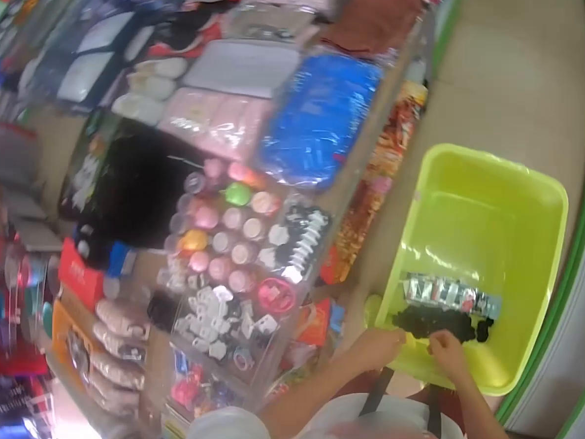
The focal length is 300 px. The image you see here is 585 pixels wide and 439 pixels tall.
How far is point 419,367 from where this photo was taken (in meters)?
0.589

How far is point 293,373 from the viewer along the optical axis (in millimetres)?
1226

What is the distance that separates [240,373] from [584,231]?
5.056ft

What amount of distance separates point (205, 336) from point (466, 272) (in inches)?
31.28

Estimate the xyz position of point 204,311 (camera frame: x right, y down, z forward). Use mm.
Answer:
(-246, 245, 774)

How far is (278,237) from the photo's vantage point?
0.739m

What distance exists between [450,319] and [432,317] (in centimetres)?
5.9

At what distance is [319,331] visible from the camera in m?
1.198

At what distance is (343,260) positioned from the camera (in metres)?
1.186

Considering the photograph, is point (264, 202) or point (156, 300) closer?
point (264, 202)

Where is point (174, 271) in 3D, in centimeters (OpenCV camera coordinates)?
(-35.6, 15.1, 84.4)

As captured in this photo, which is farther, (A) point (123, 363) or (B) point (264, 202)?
(A) point (123, 363)

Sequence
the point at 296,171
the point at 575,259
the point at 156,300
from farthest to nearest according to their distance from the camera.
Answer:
the point at 575,259 → the point at 156,300 → the point at 296,171

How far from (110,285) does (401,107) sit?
1375 mm

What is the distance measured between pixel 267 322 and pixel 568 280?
1.323 m

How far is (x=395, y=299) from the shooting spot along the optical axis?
0.871 meters

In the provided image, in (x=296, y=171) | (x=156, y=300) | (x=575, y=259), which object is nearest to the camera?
(x=296, y=171)

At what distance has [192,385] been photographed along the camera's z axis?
0.774m

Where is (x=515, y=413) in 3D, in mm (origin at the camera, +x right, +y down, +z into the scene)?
(986, 894, 874)

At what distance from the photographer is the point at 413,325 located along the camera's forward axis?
0.826 m

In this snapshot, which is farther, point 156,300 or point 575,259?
point 575,259

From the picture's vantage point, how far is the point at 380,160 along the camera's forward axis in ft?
4.031

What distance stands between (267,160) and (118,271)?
0.674 meters
